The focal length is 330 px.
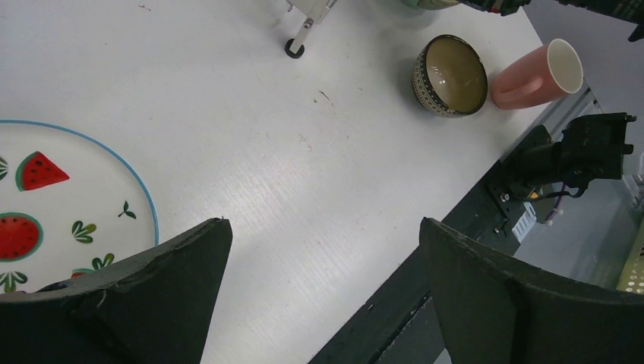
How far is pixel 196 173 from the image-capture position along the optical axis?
341mm

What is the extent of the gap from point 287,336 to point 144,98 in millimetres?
289

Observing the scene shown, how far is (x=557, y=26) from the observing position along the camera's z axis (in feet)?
2.149

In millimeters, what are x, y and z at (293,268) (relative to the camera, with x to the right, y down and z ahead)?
(-37, 91, 367)

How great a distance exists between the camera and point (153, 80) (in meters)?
0.337

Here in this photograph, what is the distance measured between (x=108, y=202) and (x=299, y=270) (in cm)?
20.0

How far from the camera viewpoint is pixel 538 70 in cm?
45.9

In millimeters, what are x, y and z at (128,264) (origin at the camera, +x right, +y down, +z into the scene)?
(-55, 22, 90)

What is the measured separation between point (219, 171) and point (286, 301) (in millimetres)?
158

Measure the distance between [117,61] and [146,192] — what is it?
13.7 cm

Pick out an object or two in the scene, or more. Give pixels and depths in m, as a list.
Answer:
- watermelon plate (91, 205): 0.292 m

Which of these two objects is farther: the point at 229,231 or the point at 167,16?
the point at 167,16

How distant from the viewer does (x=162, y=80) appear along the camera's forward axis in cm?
34.1

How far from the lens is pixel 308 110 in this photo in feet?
1.330

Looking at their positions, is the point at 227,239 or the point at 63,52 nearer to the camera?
the point at 227,239

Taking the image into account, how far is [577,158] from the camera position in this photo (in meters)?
0.438

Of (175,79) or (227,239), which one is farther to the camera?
(175,79)

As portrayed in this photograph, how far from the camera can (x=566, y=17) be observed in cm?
63.6
